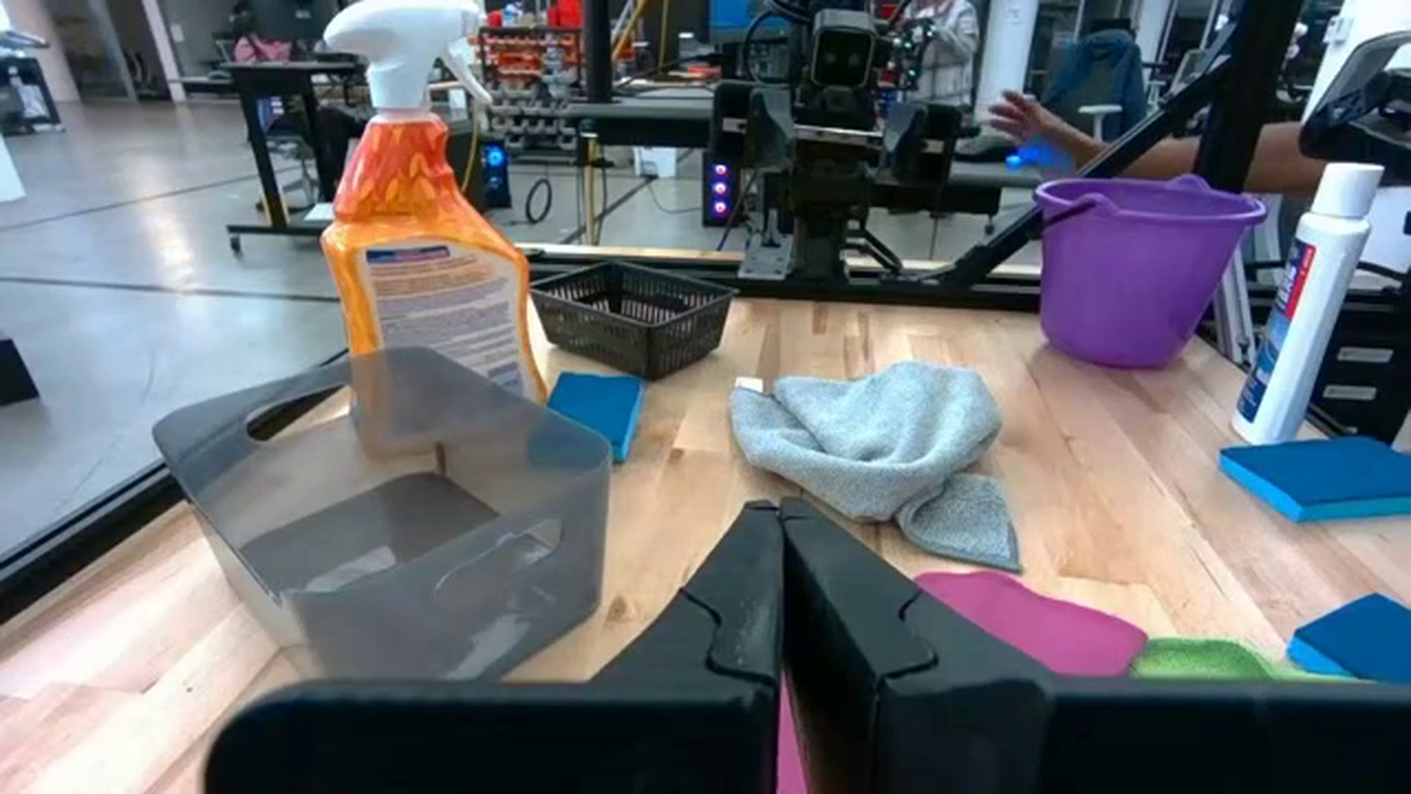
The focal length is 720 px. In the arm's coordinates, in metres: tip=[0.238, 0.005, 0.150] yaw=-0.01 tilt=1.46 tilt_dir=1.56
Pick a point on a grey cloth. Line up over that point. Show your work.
Grey cloth: at (874, 440)
Where the gripper would land: below the picture
Gap right in the picture ≈ 0.085 m
Gap up in the picture ≈ 0.274 m
Picture right, in the arm's axes = (cos(yaw), sin(yaw)) = (cos(-0.01), sin(-0.01)) = (1.000, -0.010)
Picture up, in the arm's axes = (-sin(yaw), cos(yaw)) = (0.010, 1.000)
Move = gap right × picture right + gap up × picture up = 0.085 × (1.000, -0.010) + 0.274 × (0.010, 1.000) = (0.088, 0.273) m
Goal = tip + move = (0.238, 0.005) + (0.088, 0.273) = (0.326, 0.278) m
Distance to move = √(0.088² + 0.273²) = 0.287 m
Lined up to begin with (within 0.02 m)? 0.287 ≥ 0.02, so no
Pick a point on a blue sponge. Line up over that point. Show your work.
Blue sponge: at (596, 398)
Where the gripper would land: below the picture
Gap right in the picture ≈ -0.093 m
Gap up in the picture ≈ 0.376 m
Picture right, in the arm's axes = (cos(yaw), sin(yaw)) = (cos(-0.01), sin(-0.01)) = (1.000, -0.010)
Picture up, in the arm's axes = (-sin(yaw), cos(yaw)) = (0.010, 1.000)
Move = gap right × picture right + gap up × picture up = -0.093 × (1.000, -0.010) + 0.376 × (0.010, 1.000) = (-0.089, 0.377) m
Goal = tip + move = (0.238, 0.005) + (-0.089, 0.377) = (0.149, 0.382) m
Distance to move = √((-0.089)² + 0.377²) = 0.387 m
Lined up to begin with (within 0.02 m)? 0.387 ≥ 0.02, so no
